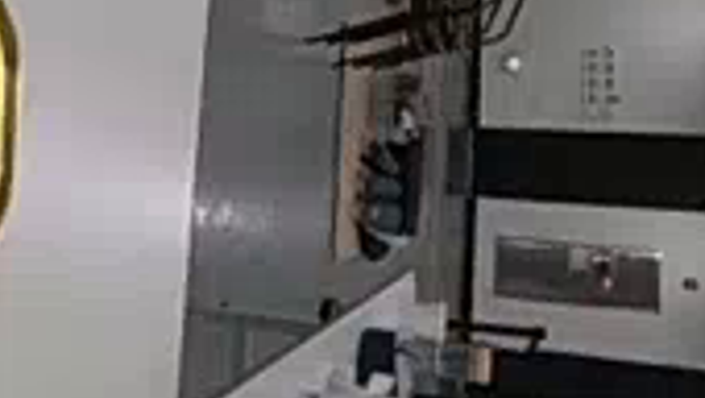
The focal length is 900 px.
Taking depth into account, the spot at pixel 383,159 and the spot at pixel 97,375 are 4.51 metres apart.
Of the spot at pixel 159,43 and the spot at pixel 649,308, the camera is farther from the spot at pixel 649,308.
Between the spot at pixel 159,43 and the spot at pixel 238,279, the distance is 2.75 metres.
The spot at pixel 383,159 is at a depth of 4.83 metres.
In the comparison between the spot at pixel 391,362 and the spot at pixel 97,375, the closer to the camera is the spot at pixel 97,375.
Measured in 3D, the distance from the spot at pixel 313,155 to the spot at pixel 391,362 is 2.58 metres.
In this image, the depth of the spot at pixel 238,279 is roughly 3.08 metres.
